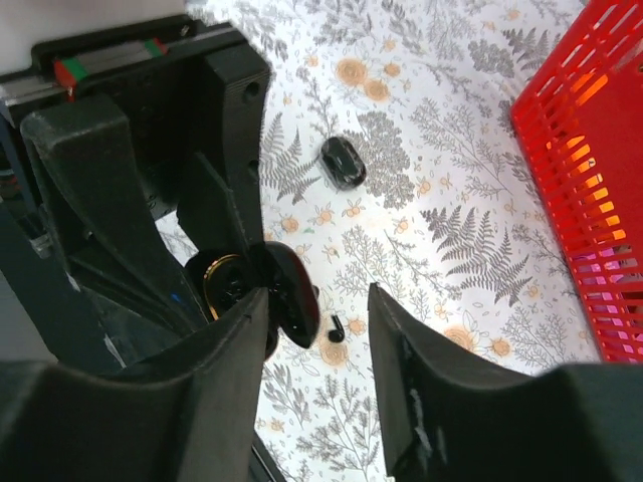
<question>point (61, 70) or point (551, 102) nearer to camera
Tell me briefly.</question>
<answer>The closer one is point (61, 70).</answer>
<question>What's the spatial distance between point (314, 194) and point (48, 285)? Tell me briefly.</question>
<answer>I get 31.1 centimeters.</answer>
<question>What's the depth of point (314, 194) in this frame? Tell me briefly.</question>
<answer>Looks like 47.5 centimeters.</answer>
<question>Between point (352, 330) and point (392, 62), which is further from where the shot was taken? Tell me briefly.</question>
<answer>It would be point (392, 62).</answer>
